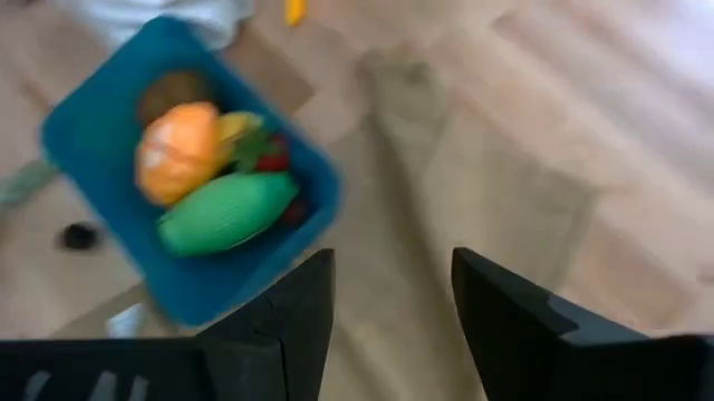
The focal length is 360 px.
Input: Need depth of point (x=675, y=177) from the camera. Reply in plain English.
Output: I'd estimate 26.2 centimetres.
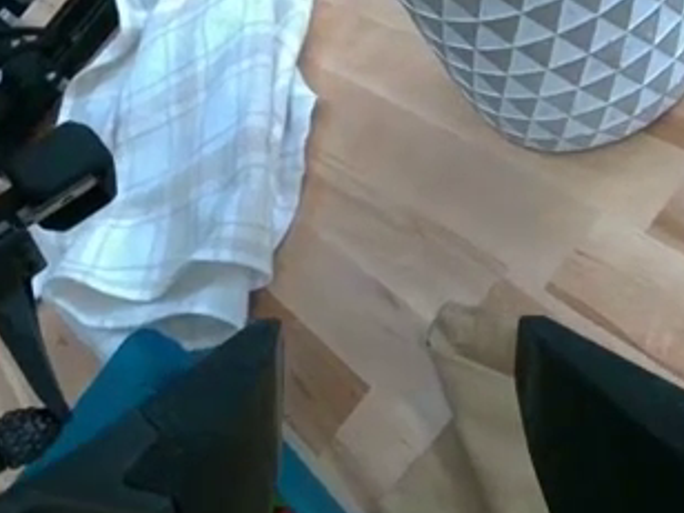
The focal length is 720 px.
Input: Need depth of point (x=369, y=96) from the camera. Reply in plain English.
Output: I'd estimate 44.5 centimetres.
